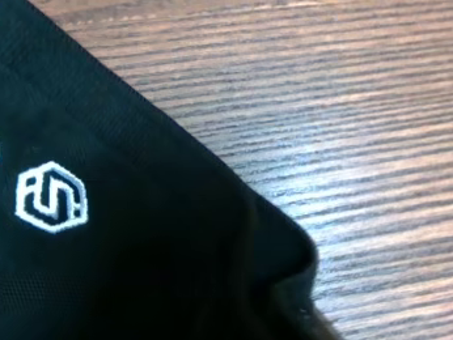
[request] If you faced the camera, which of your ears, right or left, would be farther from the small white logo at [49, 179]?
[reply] left
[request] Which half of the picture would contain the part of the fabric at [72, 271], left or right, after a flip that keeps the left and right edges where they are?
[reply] left
